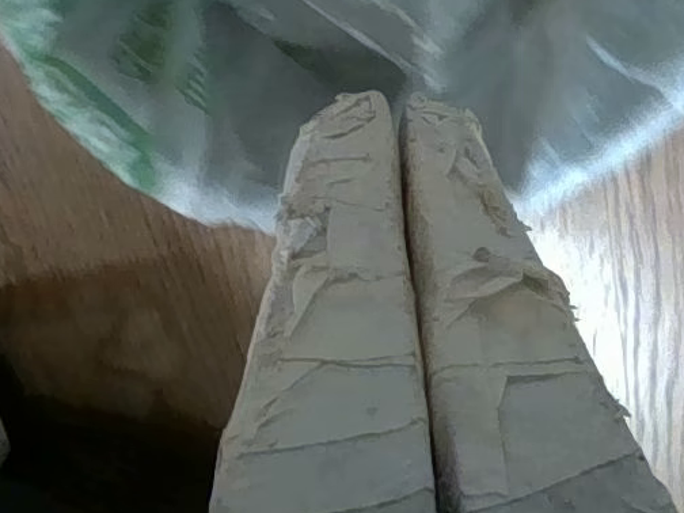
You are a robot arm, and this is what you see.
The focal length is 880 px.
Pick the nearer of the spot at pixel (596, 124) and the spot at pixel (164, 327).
spot at pixel (596, 124)
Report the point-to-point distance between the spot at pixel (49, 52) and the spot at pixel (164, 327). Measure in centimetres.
44.9
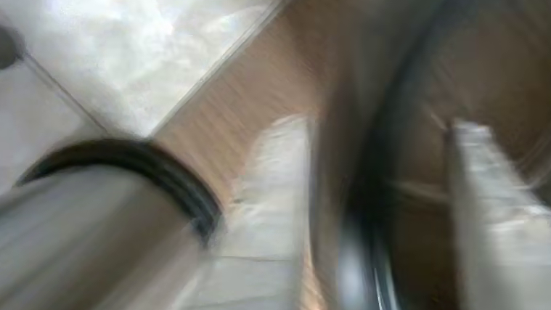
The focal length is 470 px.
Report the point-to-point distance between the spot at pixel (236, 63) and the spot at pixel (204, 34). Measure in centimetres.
3.8
